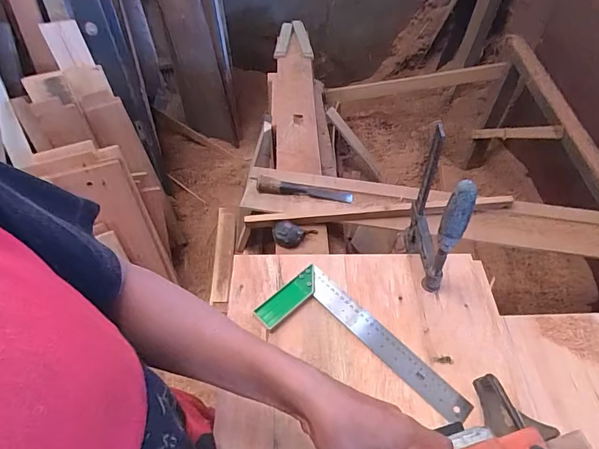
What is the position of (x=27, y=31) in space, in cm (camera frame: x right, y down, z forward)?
(-95.9, -68.3, 148.5)

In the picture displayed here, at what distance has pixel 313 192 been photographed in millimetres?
1092

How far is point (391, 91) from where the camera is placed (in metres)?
1.890

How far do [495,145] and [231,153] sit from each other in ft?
4.668

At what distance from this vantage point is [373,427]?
1.064 ft

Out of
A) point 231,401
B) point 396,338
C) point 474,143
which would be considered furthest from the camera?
point 474,143

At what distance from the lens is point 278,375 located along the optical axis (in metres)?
0.338

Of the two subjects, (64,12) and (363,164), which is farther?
(363,164)

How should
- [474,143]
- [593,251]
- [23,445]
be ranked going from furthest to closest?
[474,143], [593,251], [23,445]

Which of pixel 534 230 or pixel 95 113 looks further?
pixel 95 113

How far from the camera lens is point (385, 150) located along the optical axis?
1.910 meters

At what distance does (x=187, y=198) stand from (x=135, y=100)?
0.542 metres

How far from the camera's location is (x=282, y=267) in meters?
0.656

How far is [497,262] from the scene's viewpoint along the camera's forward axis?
1.768m

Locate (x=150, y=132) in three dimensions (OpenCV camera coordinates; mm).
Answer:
(-628, -393, 1745)

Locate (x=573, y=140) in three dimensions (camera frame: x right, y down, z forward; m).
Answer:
(0.977, -0.300, 1.363)

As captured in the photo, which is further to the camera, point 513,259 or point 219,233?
point 219,233

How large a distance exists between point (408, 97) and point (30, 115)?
2028 mm

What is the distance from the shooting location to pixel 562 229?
102.4 cm

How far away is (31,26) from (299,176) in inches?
44.29

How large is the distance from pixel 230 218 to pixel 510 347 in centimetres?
154.1

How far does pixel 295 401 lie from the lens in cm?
33.3

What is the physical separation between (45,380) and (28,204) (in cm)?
14.5
